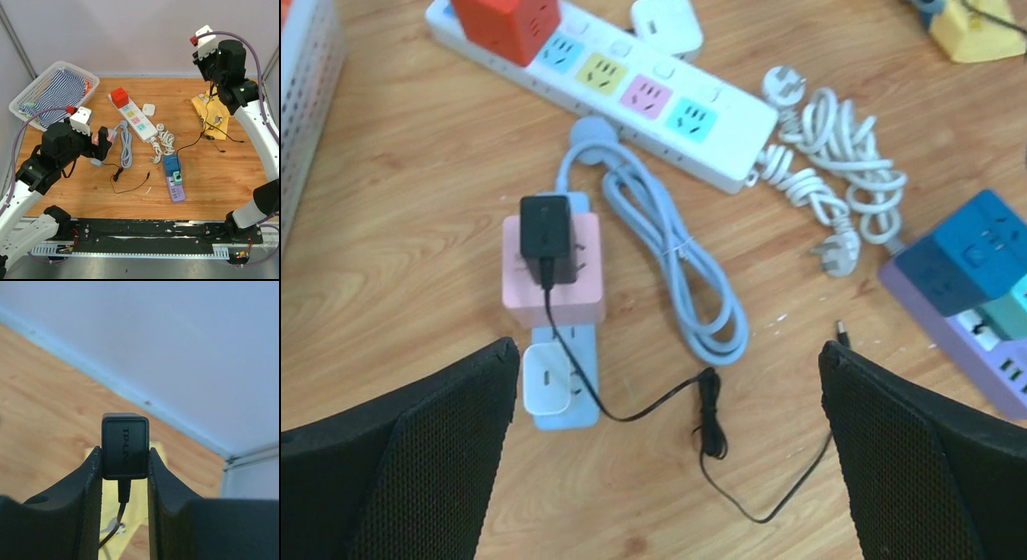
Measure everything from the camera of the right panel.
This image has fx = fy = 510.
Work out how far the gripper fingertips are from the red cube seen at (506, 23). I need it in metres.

Approx. 0.321 m.

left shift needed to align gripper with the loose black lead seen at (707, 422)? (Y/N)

N.

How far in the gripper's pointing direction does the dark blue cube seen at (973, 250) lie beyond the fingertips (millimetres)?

Approx. 151 mm.

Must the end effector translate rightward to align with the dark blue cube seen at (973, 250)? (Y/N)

Y.

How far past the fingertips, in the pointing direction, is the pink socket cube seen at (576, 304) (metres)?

Approx. 0.102 m.

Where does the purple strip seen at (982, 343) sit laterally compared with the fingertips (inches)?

9.2 in right.

